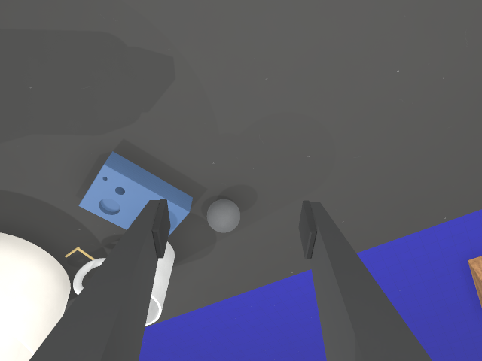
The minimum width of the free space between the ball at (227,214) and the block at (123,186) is 2.0 cm.
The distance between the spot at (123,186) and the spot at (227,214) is 11.9 cm.
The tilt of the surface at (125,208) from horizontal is 0 deg.
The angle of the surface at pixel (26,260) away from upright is 9 deg.
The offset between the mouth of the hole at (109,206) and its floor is 0.6 cm.
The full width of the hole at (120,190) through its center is 1.1 cm.
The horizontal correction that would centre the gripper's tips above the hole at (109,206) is 22.1 cm.
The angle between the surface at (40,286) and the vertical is 8 deg.
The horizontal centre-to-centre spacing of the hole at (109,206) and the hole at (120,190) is 2.8 cm.
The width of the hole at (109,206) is 2.4 cm.
